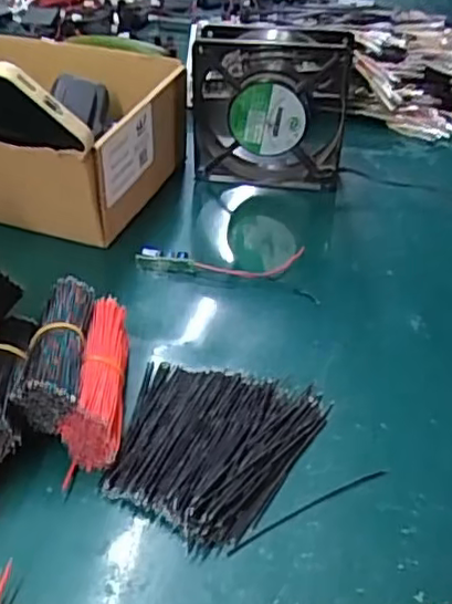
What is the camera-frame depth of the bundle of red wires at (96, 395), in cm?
39.2
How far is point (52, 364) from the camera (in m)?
0.376
